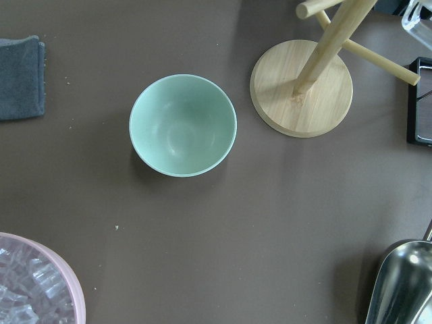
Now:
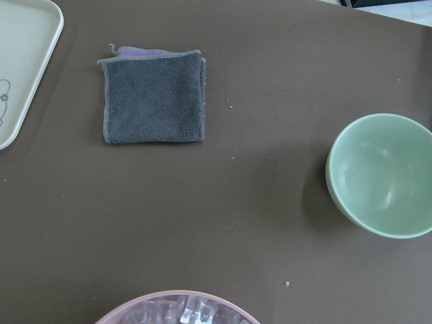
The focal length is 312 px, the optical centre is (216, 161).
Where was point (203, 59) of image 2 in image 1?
[41, 43]
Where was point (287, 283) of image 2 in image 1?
[117, 226]
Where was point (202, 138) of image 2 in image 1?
[40, 113]
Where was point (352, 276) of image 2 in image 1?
[172, 215]
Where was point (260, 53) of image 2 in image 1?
[94, 33]
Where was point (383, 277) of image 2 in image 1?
[199, 213]
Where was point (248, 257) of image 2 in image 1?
[84, 209]
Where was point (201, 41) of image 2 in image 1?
[41, 27]
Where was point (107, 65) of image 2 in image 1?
out of view
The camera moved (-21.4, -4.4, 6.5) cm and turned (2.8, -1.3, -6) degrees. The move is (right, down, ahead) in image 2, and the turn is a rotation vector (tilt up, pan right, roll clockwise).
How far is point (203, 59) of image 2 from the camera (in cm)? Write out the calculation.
Same point in image 1: (41, 43)
Lens distortion: small
Corrected for the turn = (41, 43) rotated by (-2.8, 1.3, 6) degrees = (65, 45)
Disparity in x = 65 − 203 = -138 px
Pixels from centre = 65 − 216 = -151 px
Depth = (focal length × move right − pixels from centre × move ahead) / disparity = (312 × (-21.4) − (-151) × 6.5) / (-138) = (-6676.8 − (-981.5)) / (-138) = -5695.3 / (-138) = 41.3 cm
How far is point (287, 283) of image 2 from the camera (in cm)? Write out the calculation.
Same point in image 1: (117, 226)
Lens distortion: small
Corrected for the turn = (117, 226) rotated by (-2.8, 1.3, 6) degrees = (117, 231)
Disparity in x = 117 − 287 = -170 px
Pixels from centre = 117 − 216 = -99 px
Depth = (focal length × move right − pixels from centre × move ahead) / disparity = (312 × (-21.4) − (-99) × 6.5) / (-170) = (-6676.8 − (-643.5)) / (-170) = -6033.3 / (-170) = 35.5 cm
